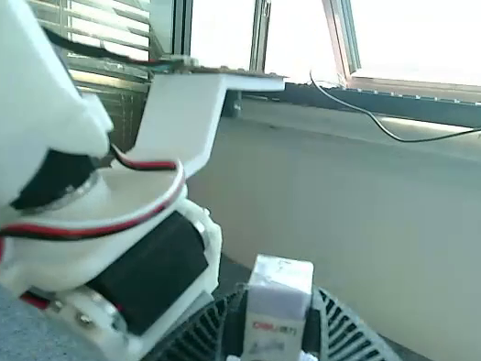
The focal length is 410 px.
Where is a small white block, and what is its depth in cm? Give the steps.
Location: (272, 353)
Opposite edges: (242, 346), (301, 353)
Apparent size = √((301 - 242)² + (353 - 346)²) = 59 px
Physical size ≈ 1.7 cm
Depth = focal length · physical size / apparent size = 410 · 1.7 / 59 = 11.8 cm
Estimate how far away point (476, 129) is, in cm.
38.4
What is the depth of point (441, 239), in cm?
45.6
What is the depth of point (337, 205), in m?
0.540
